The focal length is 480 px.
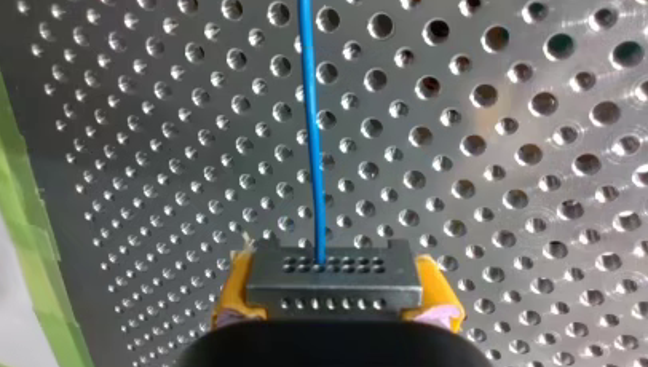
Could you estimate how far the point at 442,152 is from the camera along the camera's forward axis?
19.2 centimetres

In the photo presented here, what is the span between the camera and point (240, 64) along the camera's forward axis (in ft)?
0.68

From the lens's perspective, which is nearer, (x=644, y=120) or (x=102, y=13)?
(x=644, y=120)

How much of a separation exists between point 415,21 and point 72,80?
0.17 m

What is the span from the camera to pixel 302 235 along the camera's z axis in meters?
0.24

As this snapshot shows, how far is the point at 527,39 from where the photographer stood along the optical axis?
162mm

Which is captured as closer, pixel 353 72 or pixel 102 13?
pixel 353 72

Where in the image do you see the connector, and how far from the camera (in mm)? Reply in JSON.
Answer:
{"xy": [332, 272], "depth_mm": 106}

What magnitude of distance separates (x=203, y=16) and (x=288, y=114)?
0.170 feet

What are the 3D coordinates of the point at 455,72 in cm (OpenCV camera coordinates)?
(4.8, -4.0, 17.6)

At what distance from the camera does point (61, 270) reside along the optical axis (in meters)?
0.34

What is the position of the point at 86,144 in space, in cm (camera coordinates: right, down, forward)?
(-12.7, -2.1, 26.2)

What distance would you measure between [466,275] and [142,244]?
0.618ft

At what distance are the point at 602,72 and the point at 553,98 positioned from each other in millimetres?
17

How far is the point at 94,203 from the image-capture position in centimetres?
28.6

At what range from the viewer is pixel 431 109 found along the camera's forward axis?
7.29 inches

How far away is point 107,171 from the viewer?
26.7 centimetres

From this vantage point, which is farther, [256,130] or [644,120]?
[256,130]
